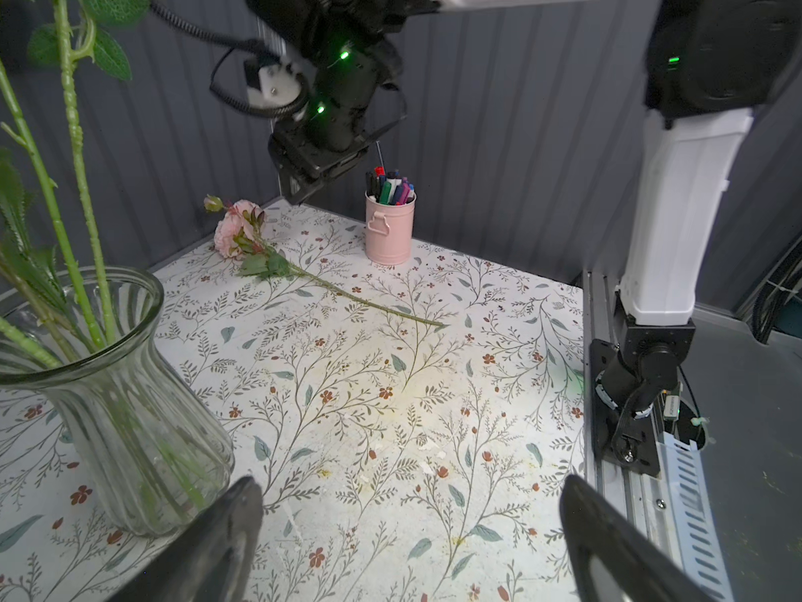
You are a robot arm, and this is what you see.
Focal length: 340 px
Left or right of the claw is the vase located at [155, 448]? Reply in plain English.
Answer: The lateral correction needed for the vase located at [155, 448] is to the left.
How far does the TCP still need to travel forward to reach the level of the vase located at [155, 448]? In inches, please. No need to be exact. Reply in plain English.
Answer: To be level with the vase located at [155, 448], the gripper must still advance 4in.
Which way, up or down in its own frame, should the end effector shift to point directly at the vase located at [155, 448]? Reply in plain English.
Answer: In gripper coordinates, the vertical direction toward the vase located at [155, 448] is down.
